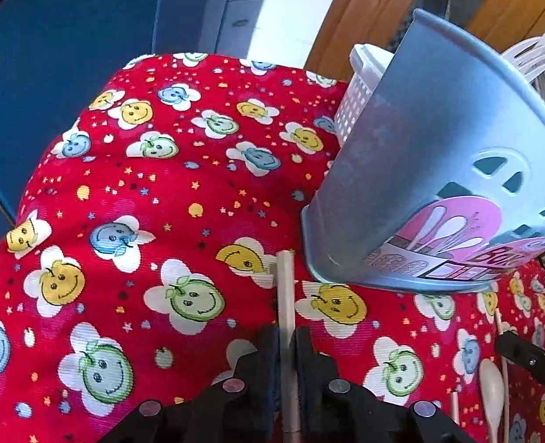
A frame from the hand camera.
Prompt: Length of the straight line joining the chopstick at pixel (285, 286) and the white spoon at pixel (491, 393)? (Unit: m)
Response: Around 0.18 meters

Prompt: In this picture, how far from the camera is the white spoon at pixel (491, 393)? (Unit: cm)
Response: Around 12 centimeters

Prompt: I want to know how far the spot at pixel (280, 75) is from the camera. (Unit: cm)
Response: Around 27 centimeters

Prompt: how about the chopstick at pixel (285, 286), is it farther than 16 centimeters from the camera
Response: Nope

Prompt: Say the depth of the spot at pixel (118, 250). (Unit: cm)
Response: Around 13 centimeters

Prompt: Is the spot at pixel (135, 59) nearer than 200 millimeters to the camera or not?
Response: Nope

